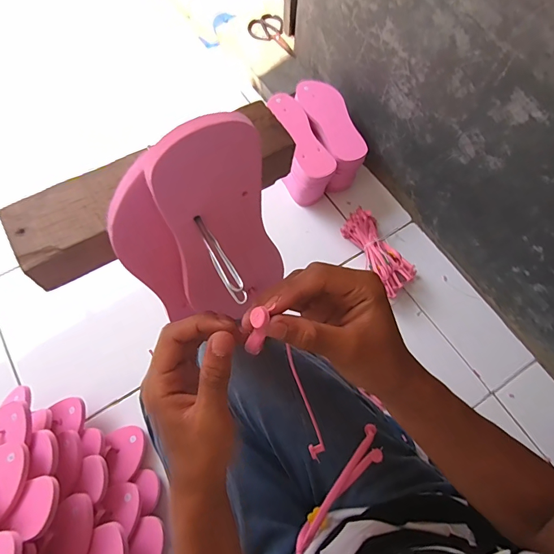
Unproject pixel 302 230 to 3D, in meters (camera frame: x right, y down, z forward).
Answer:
(0.059, -0.109, 0.888)

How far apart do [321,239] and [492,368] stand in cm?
44.9

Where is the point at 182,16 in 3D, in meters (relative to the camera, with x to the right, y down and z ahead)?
(-0.343, -0.952, 1.385)

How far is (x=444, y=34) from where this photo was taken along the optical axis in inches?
24.50

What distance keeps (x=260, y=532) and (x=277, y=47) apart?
1.099 metres

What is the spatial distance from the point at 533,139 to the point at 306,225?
17.93 inches

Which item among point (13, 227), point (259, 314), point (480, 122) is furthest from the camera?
point (480, 122)

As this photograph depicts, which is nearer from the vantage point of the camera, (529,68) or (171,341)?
(171,341)

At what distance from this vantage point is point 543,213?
2.049ft

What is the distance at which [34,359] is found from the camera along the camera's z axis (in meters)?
0.818

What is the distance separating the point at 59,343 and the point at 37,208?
718mm

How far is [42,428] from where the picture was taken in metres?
0.592

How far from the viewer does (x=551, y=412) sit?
74.0 cm

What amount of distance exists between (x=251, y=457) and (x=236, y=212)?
34.2 centimetres

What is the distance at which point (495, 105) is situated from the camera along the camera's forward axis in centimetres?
60.5

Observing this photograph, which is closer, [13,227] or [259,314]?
[259,314]

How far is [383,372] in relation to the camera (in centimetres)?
26.7

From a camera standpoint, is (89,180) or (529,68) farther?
(529,68)

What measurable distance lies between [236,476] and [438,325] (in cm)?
55.0

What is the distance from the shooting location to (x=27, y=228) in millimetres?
258

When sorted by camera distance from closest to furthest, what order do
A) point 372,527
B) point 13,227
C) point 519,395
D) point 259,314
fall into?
point 259,314 < point 13,227 < point 372,527 < point 519,395

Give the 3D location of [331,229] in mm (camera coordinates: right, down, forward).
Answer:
(128, -112, 890)

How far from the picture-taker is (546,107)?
544 millimetres
